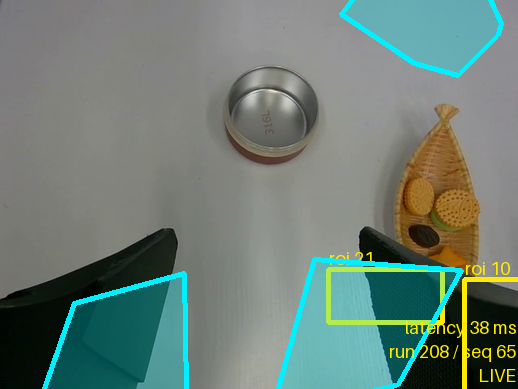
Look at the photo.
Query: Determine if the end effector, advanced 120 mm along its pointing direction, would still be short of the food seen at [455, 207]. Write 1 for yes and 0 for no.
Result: 1
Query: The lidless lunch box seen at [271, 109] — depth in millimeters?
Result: 412
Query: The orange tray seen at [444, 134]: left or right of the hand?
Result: right
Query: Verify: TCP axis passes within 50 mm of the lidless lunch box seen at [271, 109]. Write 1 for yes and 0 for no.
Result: 0
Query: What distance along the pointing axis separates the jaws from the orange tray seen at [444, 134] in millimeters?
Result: 232
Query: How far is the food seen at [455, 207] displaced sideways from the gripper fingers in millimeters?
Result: right by 230
